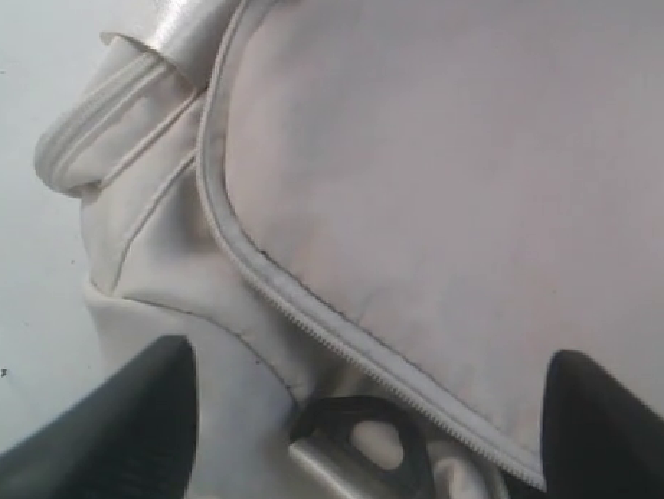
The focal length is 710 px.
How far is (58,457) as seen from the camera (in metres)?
0.08

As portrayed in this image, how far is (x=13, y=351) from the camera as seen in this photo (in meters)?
0.37

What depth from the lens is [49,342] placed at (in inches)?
14.42

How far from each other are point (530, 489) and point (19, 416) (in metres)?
0.25

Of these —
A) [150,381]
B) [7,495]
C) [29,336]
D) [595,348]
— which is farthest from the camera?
[29,336]

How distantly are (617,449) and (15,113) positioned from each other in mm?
367

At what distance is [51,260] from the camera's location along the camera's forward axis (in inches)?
14.76

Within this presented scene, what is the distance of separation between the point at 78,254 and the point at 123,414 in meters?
0.30

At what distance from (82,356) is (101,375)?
14mm

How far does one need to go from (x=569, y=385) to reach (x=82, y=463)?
0.219 ft

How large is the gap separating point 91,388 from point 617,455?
31.4 centimetres

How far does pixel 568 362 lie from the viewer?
0.366ft

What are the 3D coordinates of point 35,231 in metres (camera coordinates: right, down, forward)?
(-0.152, -0.010, 0.378)

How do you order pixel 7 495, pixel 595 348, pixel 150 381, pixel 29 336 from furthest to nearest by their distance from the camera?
pixel 29 336 > pixel 595 348 > pixel 150 381 > pixel 7 495

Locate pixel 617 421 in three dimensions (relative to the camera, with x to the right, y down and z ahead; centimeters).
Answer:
(3.7, 2.2, 9.3)

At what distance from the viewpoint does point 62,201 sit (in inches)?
14.92

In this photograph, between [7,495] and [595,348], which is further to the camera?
[595,348]

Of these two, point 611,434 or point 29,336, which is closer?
point 611,434

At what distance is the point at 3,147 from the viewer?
383 millimetres

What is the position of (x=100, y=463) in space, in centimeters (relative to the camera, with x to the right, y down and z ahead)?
(-2.6, 2.4, 8.3)

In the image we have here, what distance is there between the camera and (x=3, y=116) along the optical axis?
15.06 inches

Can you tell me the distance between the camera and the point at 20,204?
38.0 cm

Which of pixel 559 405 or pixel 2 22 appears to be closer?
pixel 559 405
